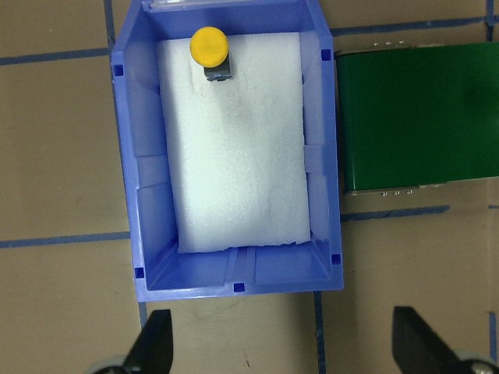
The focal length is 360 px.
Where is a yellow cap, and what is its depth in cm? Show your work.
Pixel: (208, 42)
Edge pixels: (209, 26), (209, 67)
Span in pixels = 67 - 26 = 41 px
Actual span ≈ 3.8 cm
Depth = focal length · actual span / span in pixels = 360 · 3.8 / 41 = 33.4 cm
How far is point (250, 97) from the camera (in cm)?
43.2
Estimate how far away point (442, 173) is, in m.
0.399
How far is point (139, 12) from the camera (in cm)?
37.9
